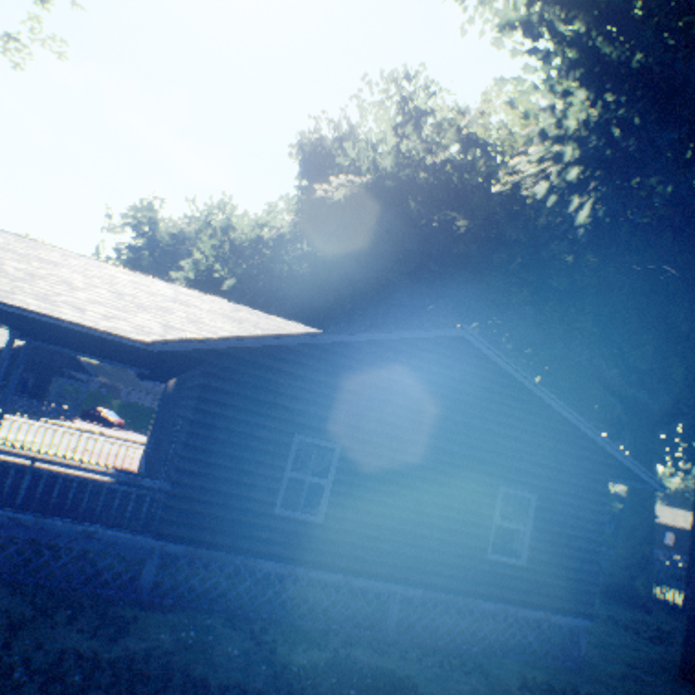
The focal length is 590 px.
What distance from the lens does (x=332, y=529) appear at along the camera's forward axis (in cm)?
1235

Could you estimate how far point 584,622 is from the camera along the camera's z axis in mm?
14060

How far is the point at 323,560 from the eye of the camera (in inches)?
482

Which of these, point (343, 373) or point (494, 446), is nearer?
point (343, 373)

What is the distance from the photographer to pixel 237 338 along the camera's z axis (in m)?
11.4

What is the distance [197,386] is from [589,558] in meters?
10.1

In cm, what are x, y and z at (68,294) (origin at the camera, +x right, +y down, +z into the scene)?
(-564, -111, 1192)

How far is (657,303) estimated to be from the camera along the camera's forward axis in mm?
21583

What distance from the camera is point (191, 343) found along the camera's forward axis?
1117 cm

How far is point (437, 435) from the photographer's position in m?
13.3

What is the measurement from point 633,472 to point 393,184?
51.2 ft

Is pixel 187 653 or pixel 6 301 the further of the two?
pixel 6 301

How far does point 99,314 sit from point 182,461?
3.24 meters

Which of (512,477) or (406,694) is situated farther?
(512,477)

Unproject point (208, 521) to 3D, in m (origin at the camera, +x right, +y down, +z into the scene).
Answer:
(-2.66, 3.29, 11.55)

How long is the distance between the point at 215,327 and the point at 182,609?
5795 millimetres

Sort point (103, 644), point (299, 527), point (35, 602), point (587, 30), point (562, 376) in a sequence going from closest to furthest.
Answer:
point (103, 644) → point (35, 602) → point (299, 527) → point (587, 30) → point (562, 376)

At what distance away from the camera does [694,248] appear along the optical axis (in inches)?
797

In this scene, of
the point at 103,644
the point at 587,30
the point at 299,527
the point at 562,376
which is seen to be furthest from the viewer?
the point at 562,376

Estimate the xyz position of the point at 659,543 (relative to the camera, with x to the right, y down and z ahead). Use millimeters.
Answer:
(40425, 25183, 77608)

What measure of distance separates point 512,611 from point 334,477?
5.14 meters

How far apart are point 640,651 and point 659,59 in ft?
53.8

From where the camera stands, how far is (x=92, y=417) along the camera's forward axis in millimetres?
60016
